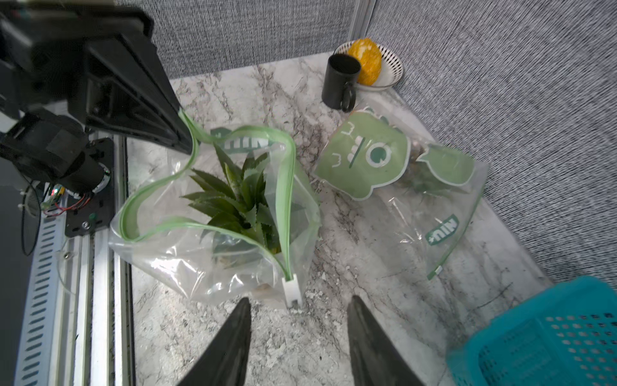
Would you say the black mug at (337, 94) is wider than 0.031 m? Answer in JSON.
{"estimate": true}
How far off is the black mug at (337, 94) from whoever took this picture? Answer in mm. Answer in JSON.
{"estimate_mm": 546}
